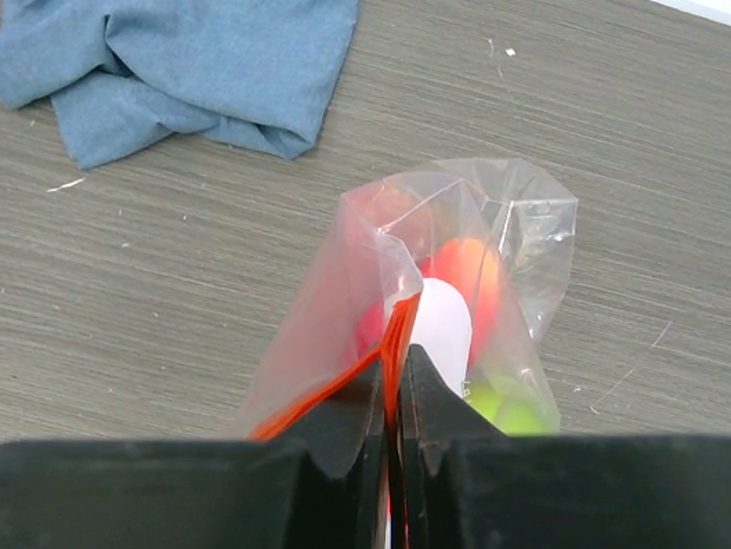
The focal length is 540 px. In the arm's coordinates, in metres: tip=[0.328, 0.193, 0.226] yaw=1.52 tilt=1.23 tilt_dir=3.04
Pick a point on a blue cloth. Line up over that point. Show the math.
Blue cloth: at (148, 44)
Going straight down, the gripper lands at: (358, 433)
Gap right in the picture ≈ -0.151 m
Gap up in the picture ≈ 0.247 m
Picture right, in the arm's axes = (cos(yaw), sin(yaw)) = (cos(1.52), sin(1.52)) = (0.051, 0.999)
Picture up, in the arm's axes = (-sin(yaw), cos(yaw)) = (-0.999, 0.051)
Move = gap right × picture right + gap up × picture up = -0.151 × (0.051, 0.999) + 0.247 × (-0.999, 0.051) = (-0.254, -0.138) m
Target = tip + move = (0.328, 0.193) + (-0.254, -0.138) = (0.074, 0.055) m
Length of the move = √((-0.254)² + (-0.138)²) = 0.289 m
Lined up already (within 0.02 m)? 0.289 ≥ 0.02, so no
